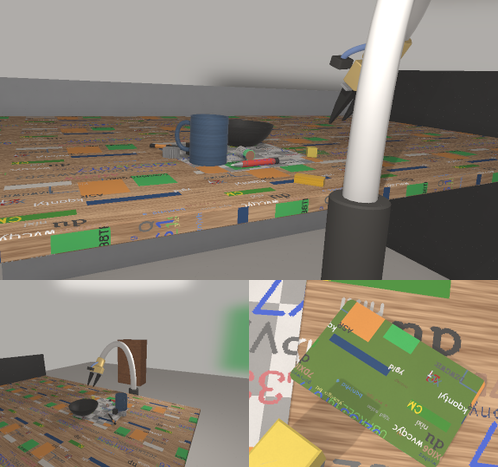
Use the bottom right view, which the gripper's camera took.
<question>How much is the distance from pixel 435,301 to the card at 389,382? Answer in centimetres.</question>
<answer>approx. 5.5 cm</answer>
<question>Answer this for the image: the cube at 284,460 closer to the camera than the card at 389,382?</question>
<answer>yes</answer>
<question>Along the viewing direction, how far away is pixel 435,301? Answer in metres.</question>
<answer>approx. 0.252 m</answer>
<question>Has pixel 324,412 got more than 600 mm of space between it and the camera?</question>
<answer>no</answer>
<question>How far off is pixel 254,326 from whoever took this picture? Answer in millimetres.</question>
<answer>approx. 245 mm</answer>
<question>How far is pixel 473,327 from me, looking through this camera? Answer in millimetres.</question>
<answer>approx. 247 mm</answer>
